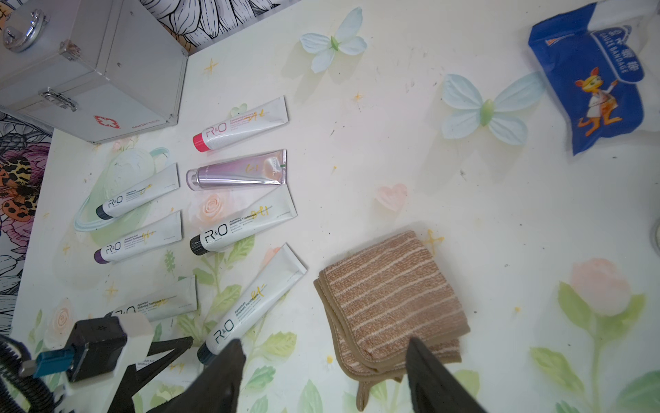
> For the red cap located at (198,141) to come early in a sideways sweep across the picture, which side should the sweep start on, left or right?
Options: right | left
left
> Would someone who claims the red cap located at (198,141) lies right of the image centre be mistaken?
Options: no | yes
yes
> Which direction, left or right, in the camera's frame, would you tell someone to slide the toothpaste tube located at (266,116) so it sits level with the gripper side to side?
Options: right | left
right
